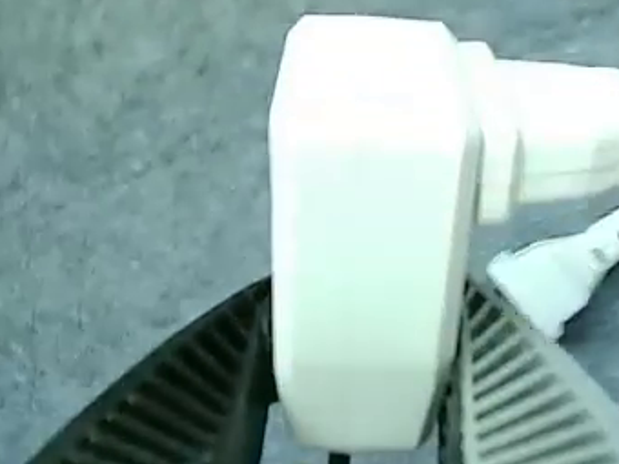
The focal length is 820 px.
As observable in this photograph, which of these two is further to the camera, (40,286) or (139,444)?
(40,286)

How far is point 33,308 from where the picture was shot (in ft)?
0.918

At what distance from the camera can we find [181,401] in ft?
0.333

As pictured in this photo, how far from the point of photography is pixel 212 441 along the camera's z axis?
0.097 m

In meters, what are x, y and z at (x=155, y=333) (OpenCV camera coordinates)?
(-0.048, 0.032, 0.263)

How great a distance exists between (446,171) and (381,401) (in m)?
0.037

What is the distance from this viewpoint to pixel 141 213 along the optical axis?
25.4 centimetres

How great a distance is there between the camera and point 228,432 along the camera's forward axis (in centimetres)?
10.0

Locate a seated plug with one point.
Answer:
[592, 137]

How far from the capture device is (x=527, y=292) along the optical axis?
0.662ft

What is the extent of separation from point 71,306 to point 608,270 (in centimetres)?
16.8

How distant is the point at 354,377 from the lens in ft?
0.368

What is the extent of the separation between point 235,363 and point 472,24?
124 millimetres

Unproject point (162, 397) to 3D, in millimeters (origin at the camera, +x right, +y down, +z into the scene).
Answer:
(-18, 20, 101)

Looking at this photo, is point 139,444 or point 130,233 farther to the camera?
point 130,233

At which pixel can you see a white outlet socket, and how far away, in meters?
(365, 186), 0.095 meters

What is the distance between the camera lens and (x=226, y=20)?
8.92 inches

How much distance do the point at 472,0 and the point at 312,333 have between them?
12.1 centimetres
